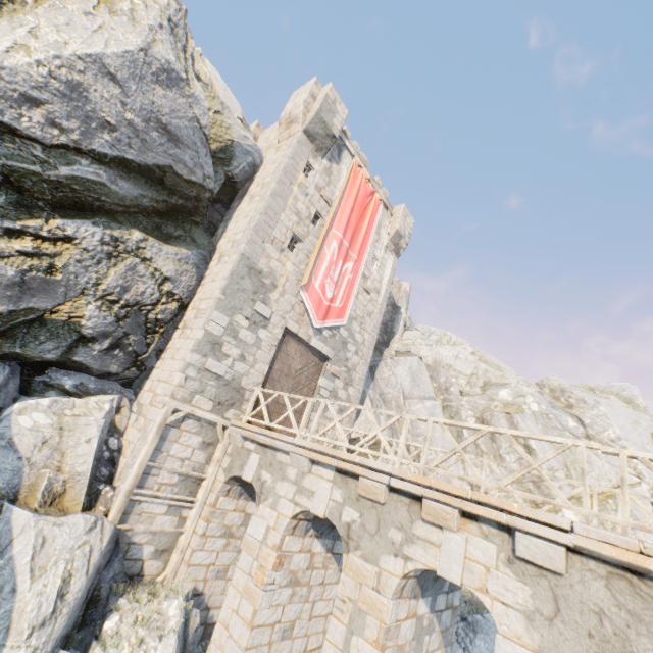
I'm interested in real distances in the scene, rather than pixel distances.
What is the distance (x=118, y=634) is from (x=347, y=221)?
15.4 meters

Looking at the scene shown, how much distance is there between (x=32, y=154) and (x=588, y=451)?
1094 inches

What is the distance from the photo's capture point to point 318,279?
46.3 feet

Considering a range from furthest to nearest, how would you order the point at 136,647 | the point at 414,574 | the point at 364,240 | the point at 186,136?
the point at 364,240 → the point at 186,136 → the point at 136,647 → the point at 414,574

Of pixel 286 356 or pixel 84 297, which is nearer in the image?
pixel 84 297

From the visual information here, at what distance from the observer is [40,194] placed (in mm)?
7691

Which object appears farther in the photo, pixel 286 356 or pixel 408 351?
pixel 408 351

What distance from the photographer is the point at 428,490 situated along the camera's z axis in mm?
6180

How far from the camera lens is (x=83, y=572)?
687cm

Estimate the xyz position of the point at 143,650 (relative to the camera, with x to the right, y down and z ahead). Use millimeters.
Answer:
(-4010, 7093, 7148)

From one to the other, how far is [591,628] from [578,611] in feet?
0.61

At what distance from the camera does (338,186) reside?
15.6 meters

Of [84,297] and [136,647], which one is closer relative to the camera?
[136,647]

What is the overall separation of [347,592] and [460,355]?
2120cm

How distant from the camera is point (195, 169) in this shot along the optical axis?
37.4 feet

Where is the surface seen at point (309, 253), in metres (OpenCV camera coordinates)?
(-0.72, -3.13, 14.01)

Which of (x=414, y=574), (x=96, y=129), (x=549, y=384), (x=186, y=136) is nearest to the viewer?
(x=414, y=574)

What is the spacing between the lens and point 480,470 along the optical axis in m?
19.5

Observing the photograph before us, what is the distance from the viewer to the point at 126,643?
7.18 meters

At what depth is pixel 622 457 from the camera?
191 inches

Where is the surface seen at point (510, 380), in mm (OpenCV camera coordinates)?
(14260, 4148, 25281)

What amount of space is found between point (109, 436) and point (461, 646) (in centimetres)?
1443

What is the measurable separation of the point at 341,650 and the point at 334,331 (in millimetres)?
10775
